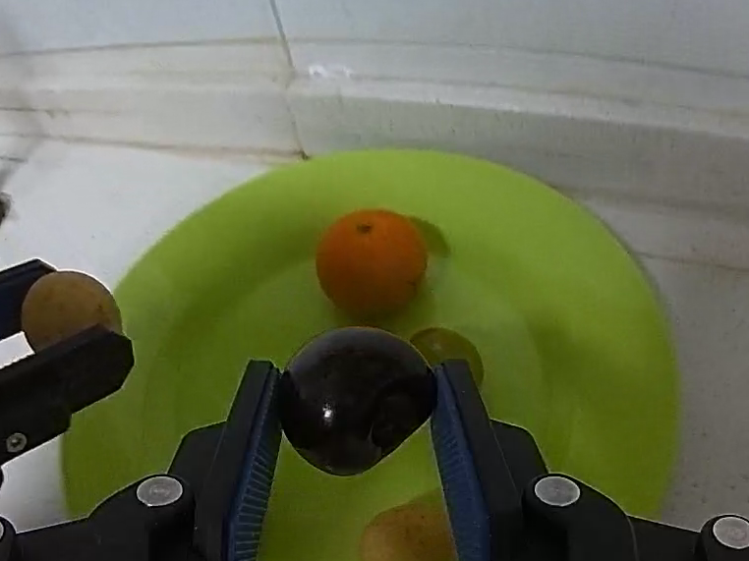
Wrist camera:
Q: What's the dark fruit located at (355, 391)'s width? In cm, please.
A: Somewhere near 3.0 cm.
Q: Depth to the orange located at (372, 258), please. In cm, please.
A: The orange located at (372, 258) sits about 21.3 cm away.
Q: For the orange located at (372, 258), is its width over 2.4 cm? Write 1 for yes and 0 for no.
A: 1
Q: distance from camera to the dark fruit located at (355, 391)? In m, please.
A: Its depth is about 0.108 m.
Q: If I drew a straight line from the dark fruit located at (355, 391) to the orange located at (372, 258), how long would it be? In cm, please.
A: Around 10.7 cm, point to point.
